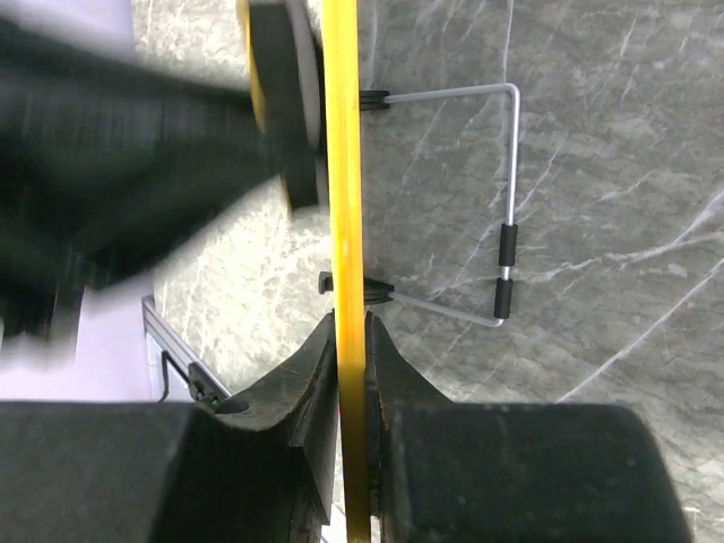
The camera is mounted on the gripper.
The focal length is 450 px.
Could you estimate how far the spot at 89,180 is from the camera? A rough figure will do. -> 112 mm.
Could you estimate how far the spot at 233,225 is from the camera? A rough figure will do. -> 530 mm.
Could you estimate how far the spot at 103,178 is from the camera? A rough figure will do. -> 114 mm.
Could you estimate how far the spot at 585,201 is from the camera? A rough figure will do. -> 246 mm.
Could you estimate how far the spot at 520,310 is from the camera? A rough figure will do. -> 288 mm.
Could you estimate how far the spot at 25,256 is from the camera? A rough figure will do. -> 113 mm.
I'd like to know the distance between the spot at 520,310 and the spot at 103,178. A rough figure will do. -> It's about 246 mm.
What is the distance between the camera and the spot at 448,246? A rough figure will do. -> 318 mm from the camera.
